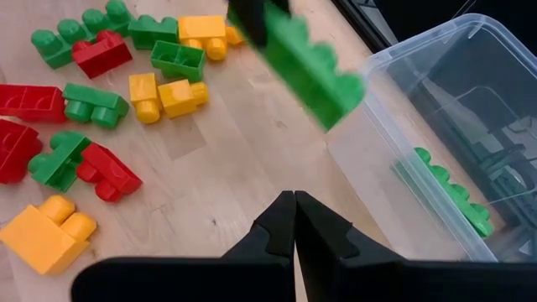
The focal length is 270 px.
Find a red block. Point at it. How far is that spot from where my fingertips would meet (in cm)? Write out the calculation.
Where the fingertips would meet: pixel (296, 199), depth: about 10.9 cm
Red block: pixel (99, 57), depth: about 34.4 cm
Ahead = object depth - fingertip depth = 34.4 - 10.9 = 23.5 cm
Right of the fingertips: about -22.9 cm
Down from the fingertips: about -14.1 cm
Straight-line distance = sqrt(ahead^2 + right^2 + down^2) = sqrt(23.5^2 + (-22.9)^2 + (-14.1)^2) = 35.7 cm
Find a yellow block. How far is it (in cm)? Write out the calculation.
Location: (45, 234)
Edges: (23, 210), (77, 256)
Size in pixels = sqrt((77 - 23)^2 + (256 - 210)^2) = 71 px
Physical size: about 6.9 cm
Distance = focal length * physical size / size in pixels = 270 * 6.9 / 71 = 26.2 cm
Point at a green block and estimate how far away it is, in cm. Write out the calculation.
Location: (96, 105)
Edges: (91, 121), (98, 90)
Size in pixels = sqrt((98 - 91)^2 + (121 - 90)^2) = 32 px
Physical size: about 3.8 cm
Distance = focal length * physical size / size in pixels = 270 * 3.8 / 32 = 32.1 cm
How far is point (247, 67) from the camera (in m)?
0.396
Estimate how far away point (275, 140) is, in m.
0.361
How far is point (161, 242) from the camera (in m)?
0.302
